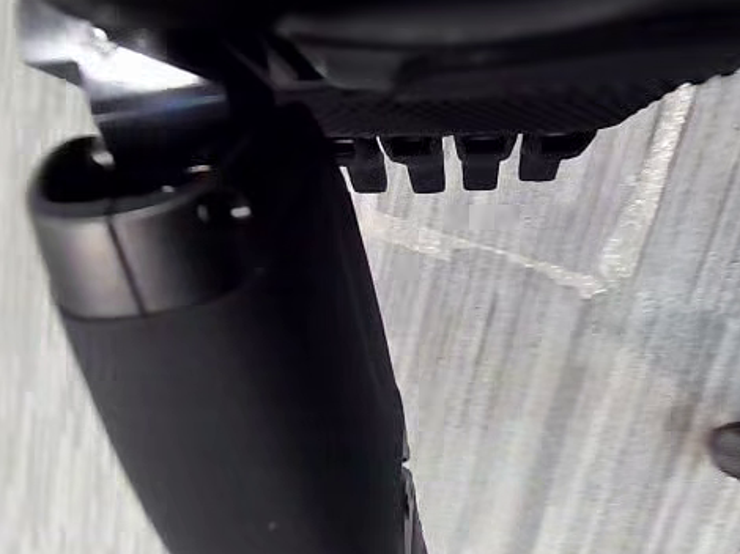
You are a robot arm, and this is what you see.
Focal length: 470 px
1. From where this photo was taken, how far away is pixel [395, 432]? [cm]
The camera is separated from pixel [395, 432] by 7.0 cm.
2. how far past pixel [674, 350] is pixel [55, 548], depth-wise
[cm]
Behind pixel [674, 350], at a greater camera distance, sits pixel [55, 548], by 76.9 cm.
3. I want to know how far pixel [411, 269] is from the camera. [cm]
The depth of pixel [411, 269] is 67.7 cm.
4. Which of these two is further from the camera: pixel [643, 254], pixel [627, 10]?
As for pixel [643, 254] and pixel [627, 10], the farther away is pixel [643, 254].
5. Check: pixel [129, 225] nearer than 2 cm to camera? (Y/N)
N
